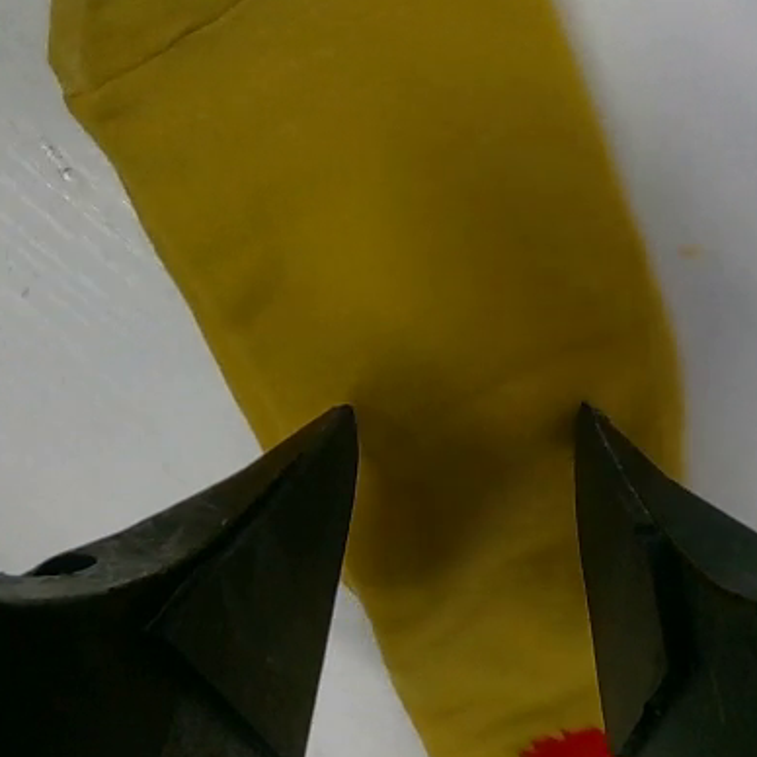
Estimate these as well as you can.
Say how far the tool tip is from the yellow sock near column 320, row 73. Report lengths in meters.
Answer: approx. 0.070 m
